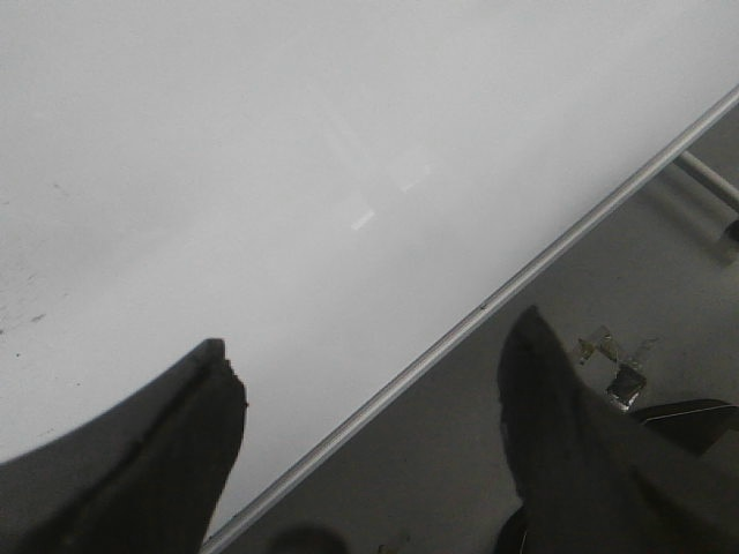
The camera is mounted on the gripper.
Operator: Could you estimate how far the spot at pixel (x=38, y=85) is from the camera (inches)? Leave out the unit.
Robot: 10.0
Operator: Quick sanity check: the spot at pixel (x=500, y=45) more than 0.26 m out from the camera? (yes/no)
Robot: yes
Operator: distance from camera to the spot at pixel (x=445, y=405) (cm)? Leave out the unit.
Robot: 102.4
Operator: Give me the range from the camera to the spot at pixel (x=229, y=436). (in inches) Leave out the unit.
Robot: 4.3
